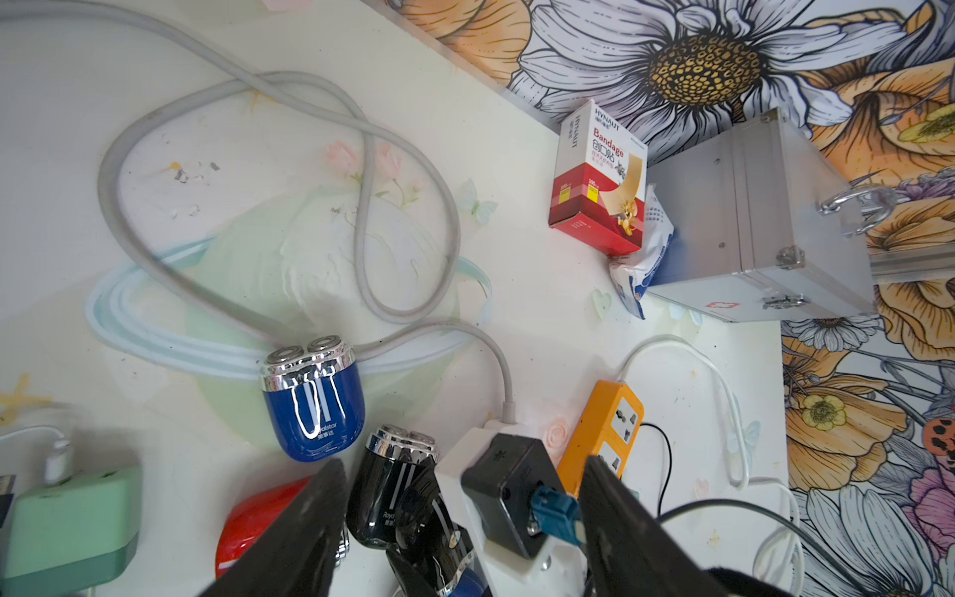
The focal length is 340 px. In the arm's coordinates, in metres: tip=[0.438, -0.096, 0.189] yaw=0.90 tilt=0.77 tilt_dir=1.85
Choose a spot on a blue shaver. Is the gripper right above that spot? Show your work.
Blue shaver: pixel (310, 378)
Going straight down, the gripper lands at: (359, 398)
Offset right in the image ≈ -0.031 m
Offset up in the image ≈ 0.015 m
Image right, in the arm's axes = (cos(yaw), sin(yaw)) = (cos(0.90), sin(0.90)) = (0.622, 0.783)
Image up, in the arm's axes = (-sin(yaw), cos(yaw)) = (-0.783, 0.622)
Move = offset right × image right + offset up × image up = -0.031 × (0.622, 0.783) + 0.015 × (-0.783, 0.622) = (-0.031, -0.015) m
New position = tip + move = (0.438, -0.096) + (-0.031, -0.015) = (0.407, -0.111) m
Length of the move = √((-0.031)² + (-0.015)²) = 0.034 m
Lined up (within 0.02 m)? 0.034 ≥ 0.02, so no
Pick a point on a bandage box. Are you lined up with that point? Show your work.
Bandage box: pixel (598, 195)
Going straight down, the gripper lands at: (359, 398)
Offset right in the image ≈ 0.243 m
Offset up in the image ≈ 0.178 m
Image right, in the arm's axes = (cos(yaw), sin(yaw)) = (cos(0.90), sin(0.90)) = (0.622, 0.783)
Image up, in the arm's axes = (-sin(yaw), cos(yaw)) = (-0.783, 0.622)
Move = offset right × image right + offset up × image up = 0.243 × (0.622, 0.783) + 0.178 × (-0.783, 0.622) = (0.012, 0.301) m
New position = tip + move = (0.438, -0.096) + (0.012, 0.301) = (0.450, 0.205) m
Length of the move = √(0.012² + 0.301²) = 0.301 m
Lined up (within 0.02 m)? 0.301 ≥ 0.02, so no
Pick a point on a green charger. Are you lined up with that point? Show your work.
Green charger: pixel (74, 533)
Going straight down, the gripper lands at: (359, 398)
Offset right in the image ≈ -0.130 m
Offset up in the image ≈ -0.048 m
Image right, in the arm's axes = (cos(yaw), sin(yaw)) = (cos(0.90), sin(0.90)) = (0.622, 0.783)
Image up, in the arm's axes = (-sin(yaw), cos(yaw)) = (-0.783, 0.622)
Move = offset right × image right + offset up × image up = -0.130 × (0.622, 0.783) + (-0.048) × (-0.783, 0.622) = (-0.043, -0.132) m
New position = tip + move = (0.438, -0.096) + (-0.043, -0.132) = (0.395, -0.228) m
Length of the move = √((-0.043)² + (-0.132)²) = 0.139 m
Lined up (within 0.02 m)? 0.139 ≥ 0.02, so no
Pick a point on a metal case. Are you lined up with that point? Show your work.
Metal case: pixel (761, 259)
Going straight down, the gripper lands at: (359, 398)
Offset right in the image ≈ 0.356 m
Offset up in the image ≈ 0.105 m
Image right, in the arm's axes = (cos(yaw), sin(yaw)) = (cos(0.90), sin(0.90)) = (0.622, 0.783)
Image up, in the arm's axes = (-sin(yaw), cos(yaw)) = (-0.783, 0.622)
Move = offset right × image right + offset up × image up = 0.356 × (0.622, 0.783) + 0.105 × (-0.783, 0.622) = (0.139, 0.344) m
New position = tip + move = (0.438, -0.096) + (0.139, 0.344) = (0.577, 0.248) m
Length of the move = √(0.139² + 0.344²) = 0.371 m
Lined up (within 0.02 m)? 0.371 ≥ 0.02, so no
